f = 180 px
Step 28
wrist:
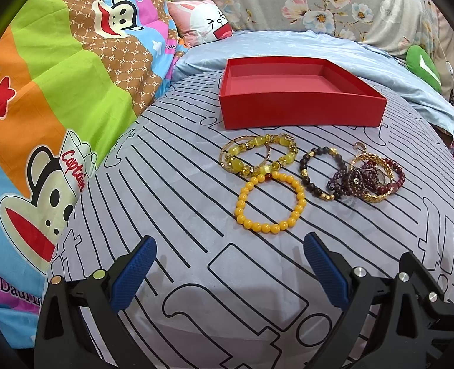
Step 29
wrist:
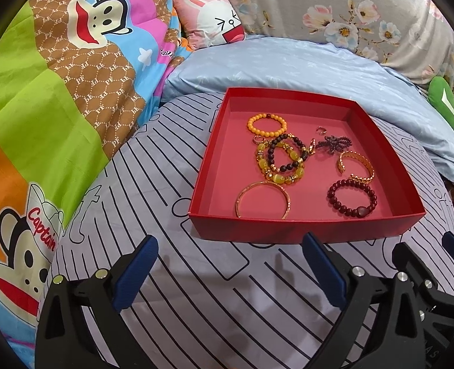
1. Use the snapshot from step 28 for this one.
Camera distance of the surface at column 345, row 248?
Roughly 4.6 inches
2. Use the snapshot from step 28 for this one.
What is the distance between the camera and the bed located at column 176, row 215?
Roughly 6.5 inches
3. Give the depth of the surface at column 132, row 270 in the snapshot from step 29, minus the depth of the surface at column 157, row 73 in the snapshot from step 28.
-12.7 inches
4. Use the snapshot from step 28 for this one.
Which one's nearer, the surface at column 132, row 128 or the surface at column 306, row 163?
The surface at column 306, row 163
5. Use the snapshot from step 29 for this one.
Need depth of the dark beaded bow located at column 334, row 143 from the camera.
Roughly 9.0 inches
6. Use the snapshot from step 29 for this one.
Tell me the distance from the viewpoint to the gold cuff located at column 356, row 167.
Roughly 8.3 inches
